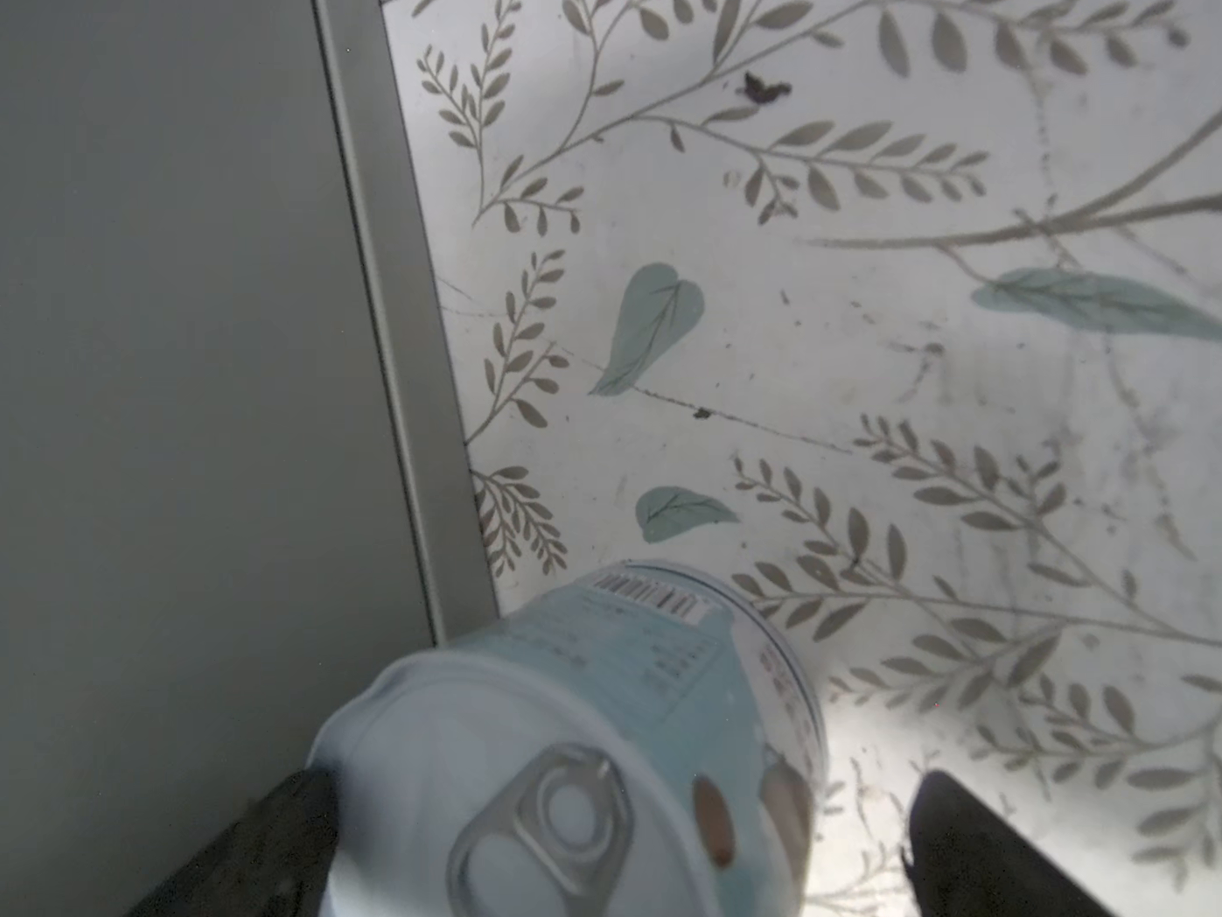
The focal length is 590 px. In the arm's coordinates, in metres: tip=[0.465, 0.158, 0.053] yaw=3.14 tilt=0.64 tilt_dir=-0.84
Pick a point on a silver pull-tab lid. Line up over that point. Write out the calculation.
Silver pull-tab lid: pixel (576, 756)
Going straight down, the gripper lands at: (615, 805)
Error right in the picture ~ 0.004 m
Error up in the picture ~ 0.016 m
Picture right, in the arm's axes = (cos(yaw), sin(yaw)) = (cos(3.14), sin(3.14)) = (-1.000, 0.002)
Picture up, in the arm's axes = (-sin(yaw), cos(yaw)) = (-0.002, -1.000)
Move = error right * picture right + error up * picture up = 0.004 * (-1.000, 0.002) + 0.016 * (-0.002, -1.000) = (-0.004, -0.016) m
Target = tip + move = (0.465, 0.158) + (-0.004, -0.016) = (0.461, 0.142) m
Length of the move = sqrt((-0.004)**2 + (-0.016)**2) = 0.016 m
Already lined up (within 0.02 m)? 0.016 < 0.02, so yes
